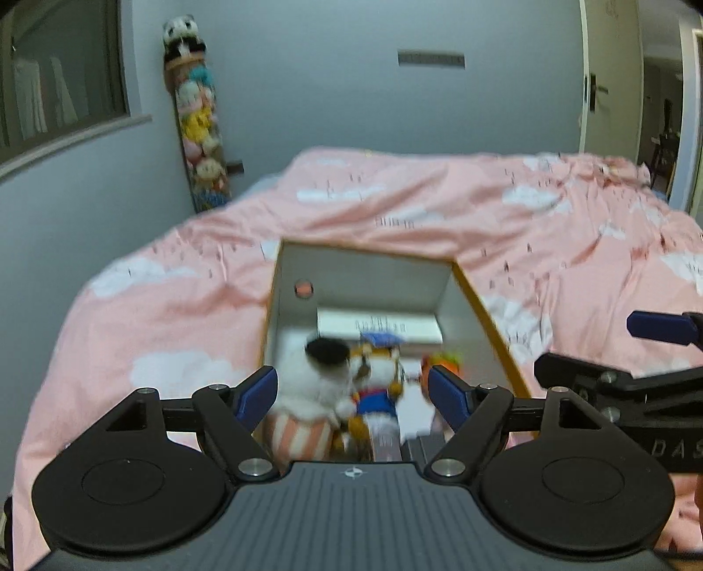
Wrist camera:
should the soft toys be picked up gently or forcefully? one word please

gently

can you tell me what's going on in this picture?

a black gripper is in front of an open box of soft toys and other small items on a pink bed with a white cloud pattern, in a room with pale blue-grey walls.

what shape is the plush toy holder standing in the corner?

a tall, narrow column

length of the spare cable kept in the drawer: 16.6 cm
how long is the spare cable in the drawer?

the spare cable is 16.6 cm long.

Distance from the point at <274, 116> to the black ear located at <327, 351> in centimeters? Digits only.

202.2

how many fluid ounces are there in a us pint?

there are 16 us fluid ounces in a us pint.

